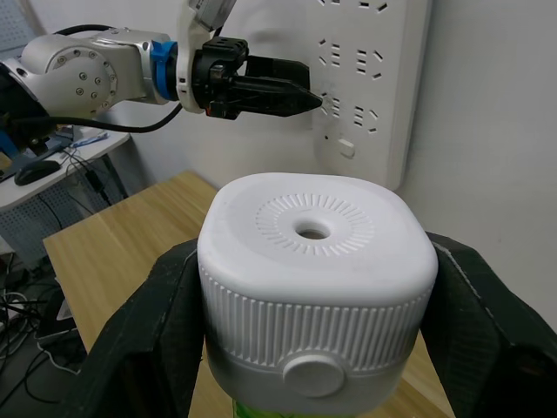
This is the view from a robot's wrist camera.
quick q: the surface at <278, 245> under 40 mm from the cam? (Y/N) N.
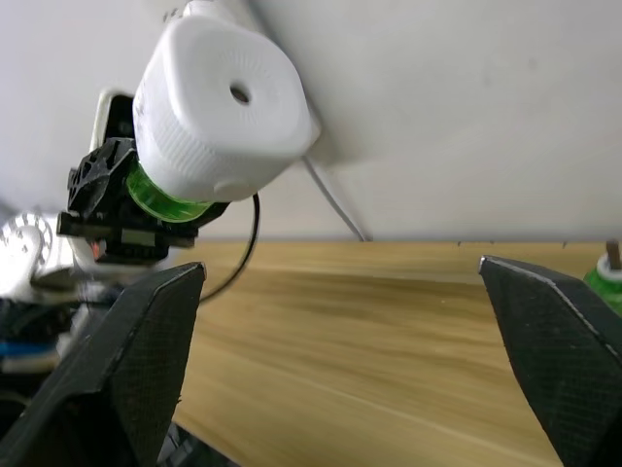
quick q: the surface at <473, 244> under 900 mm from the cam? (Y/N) Y.
